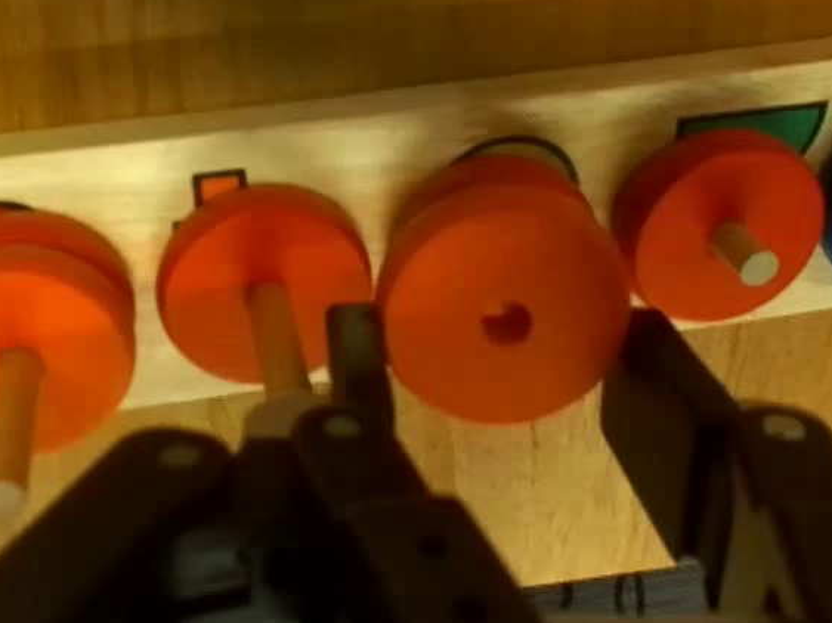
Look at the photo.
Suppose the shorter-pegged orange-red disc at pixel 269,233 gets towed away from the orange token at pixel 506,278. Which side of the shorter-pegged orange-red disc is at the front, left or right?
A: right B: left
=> B
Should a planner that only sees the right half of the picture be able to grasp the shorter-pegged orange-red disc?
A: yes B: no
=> B
